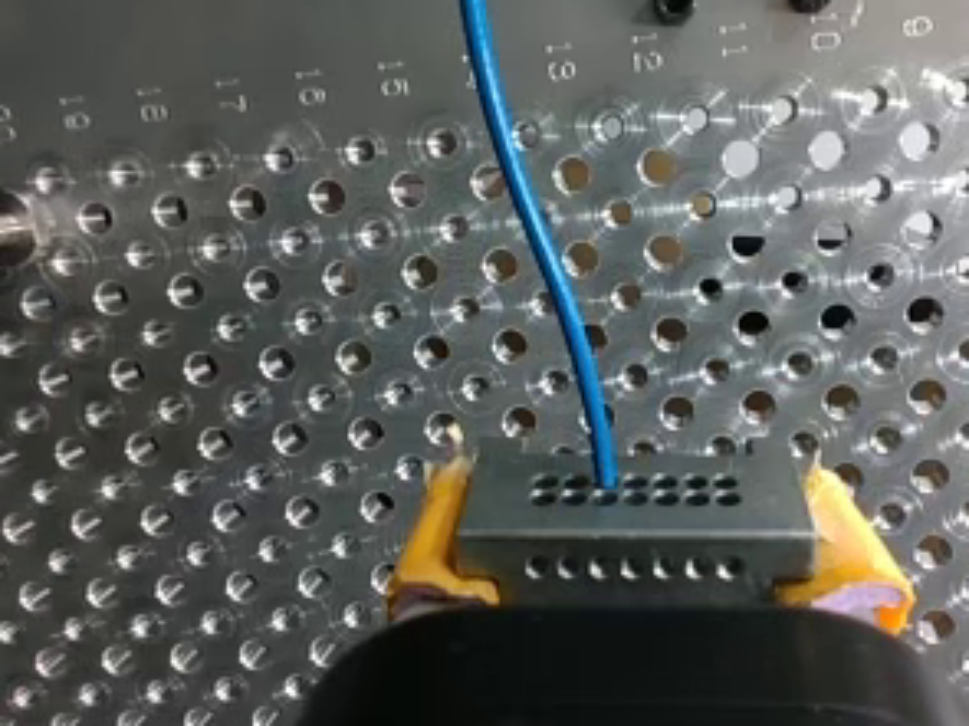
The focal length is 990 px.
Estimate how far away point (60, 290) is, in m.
0.25
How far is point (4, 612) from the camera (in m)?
0.27
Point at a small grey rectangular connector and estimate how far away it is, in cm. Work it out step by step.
Position in the image: (698, 537)
Edge pixels: (465, 518), (813, 541)
Size in the image = √((813 − 465)² + (541 − 518)²) = 349 px
Actual size ≈ 3.9 cm
Distance = focal length × actual size ÷ size in the image = 990 × 3.9 ÷ 349 = 11.1 cm
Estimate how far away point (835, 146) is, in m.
0.23
